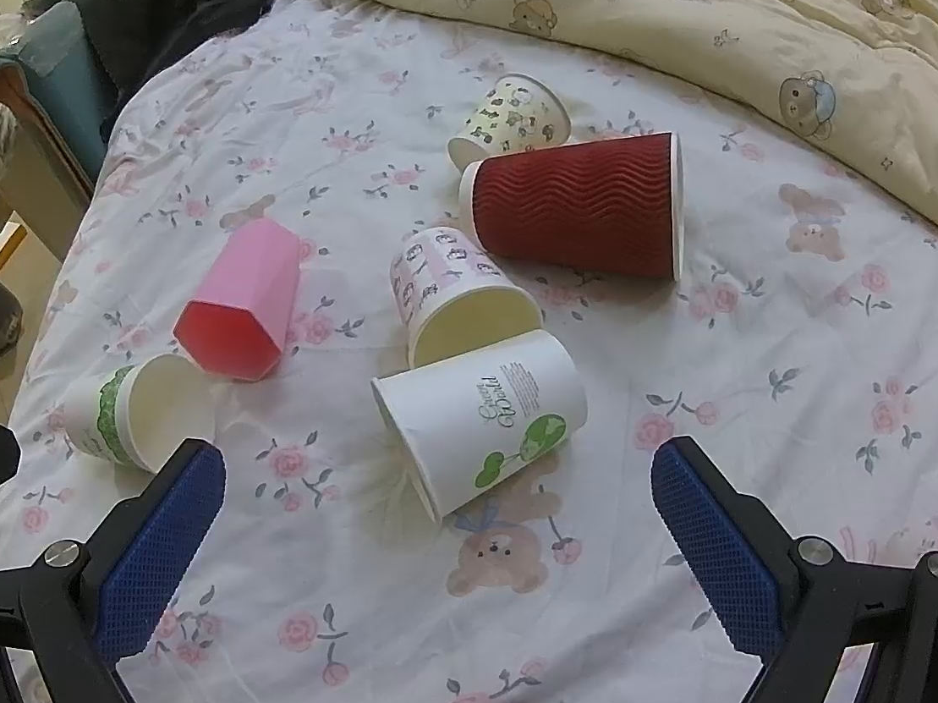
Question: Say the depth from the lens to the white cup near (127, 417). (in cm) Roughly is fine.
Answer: 23 centimeters

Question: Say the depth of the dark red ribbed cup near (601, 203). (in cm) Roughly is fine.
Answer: 26 centimeters

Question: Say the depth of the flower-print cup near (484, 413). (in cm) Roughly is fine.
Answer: 20 centimeters

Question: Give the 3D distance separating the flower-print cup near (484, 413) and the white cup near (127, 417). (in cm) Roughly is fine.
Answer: 18 centimeters

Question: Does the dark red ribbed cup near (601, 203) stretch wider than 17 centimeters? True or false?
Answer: False

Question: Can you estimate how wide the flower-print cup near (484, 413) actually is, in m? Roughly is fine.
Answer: 0.06 meters

